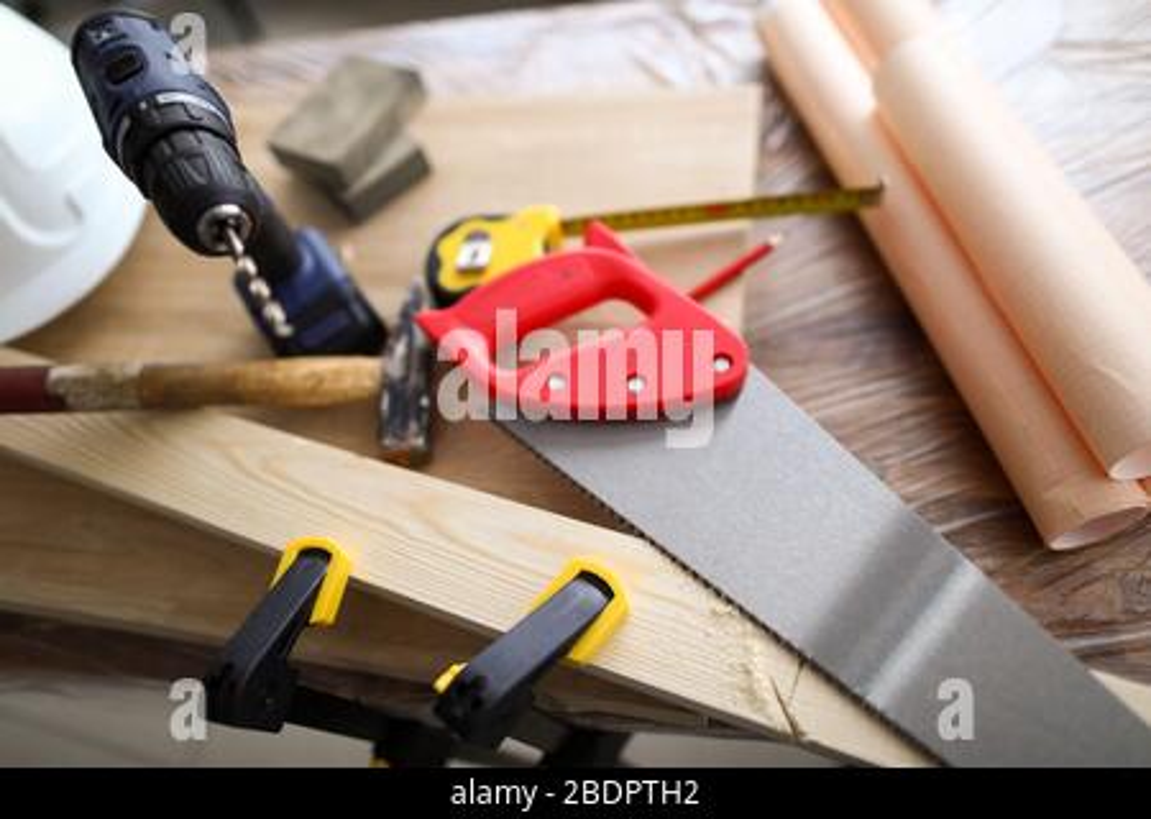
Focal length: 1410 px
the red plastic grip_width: 3.3 in
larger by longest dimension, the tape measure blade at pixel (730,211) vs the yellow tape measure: The yellow tape measure
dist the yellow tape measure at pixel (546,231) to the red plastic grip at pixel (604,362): 4.1 in
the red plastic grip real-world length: 5.7 in
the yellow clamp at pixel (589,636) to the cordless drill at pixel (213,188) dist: 9.0 in
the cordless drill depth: 21.7 in
